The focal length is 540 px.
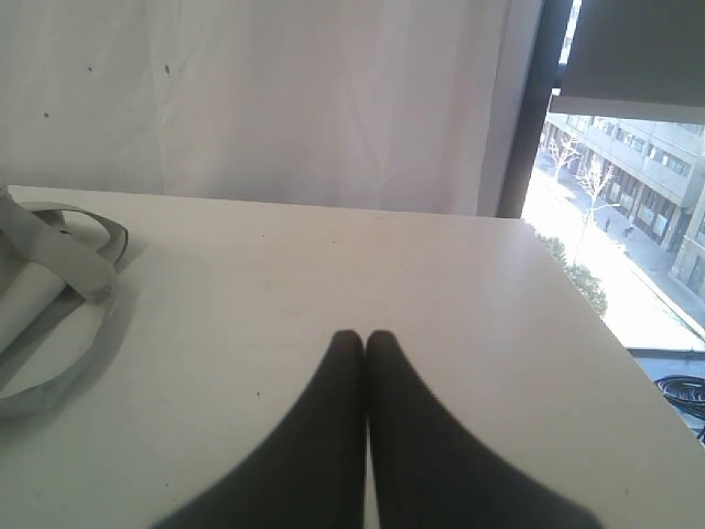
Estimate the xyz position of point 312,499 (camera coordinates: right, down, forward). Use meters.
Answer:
(-0.004, 0.029, 0.062)

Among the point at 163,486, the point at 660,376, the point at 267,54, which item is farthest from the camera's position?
the point at 660,376

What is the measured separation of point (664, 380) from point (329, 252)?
1.41 metres

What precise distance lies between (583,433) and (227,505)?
40.7 centimetres

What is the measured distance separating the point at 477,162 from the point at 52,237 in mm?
546

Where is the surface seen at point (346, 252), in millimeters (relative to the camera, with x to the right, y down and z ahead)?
(-6, 17, 638)

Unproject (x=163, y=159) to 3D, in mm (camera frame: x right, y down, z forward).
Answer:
(-261, -110, 758)

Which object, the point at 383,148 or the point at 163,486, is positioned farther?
the point at 383,148

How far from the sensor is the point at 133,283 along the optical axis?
0.53 meters

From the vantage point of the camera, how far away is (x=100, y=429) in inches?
14.32

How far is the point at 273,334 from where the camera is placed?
1.562 ft

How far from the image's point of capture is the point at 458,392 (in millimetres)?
431

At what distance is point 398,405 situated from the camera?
0.280 feet

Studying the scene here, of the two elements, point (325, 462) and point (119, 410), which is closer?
point (325, 462)

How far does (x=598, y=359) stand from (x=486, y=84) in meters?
0.40

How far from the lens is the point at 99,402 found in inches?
15.17

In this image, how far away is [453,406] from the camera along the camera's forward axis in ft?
1.37

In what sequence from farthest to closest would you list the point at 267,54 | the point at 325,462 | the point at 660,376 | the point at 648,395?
the point at 660,376 > the point at 267,54 > the point at 648,395 > the point at 325,462

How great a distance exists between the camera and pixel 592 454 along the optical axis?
387 mm

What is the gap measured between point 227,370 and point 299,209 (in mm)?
346

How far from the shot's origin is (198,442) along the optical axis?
36.1cm

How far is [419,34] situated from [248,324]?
17.22 inches

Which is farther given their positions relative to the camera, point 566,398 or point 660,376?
point 660,376
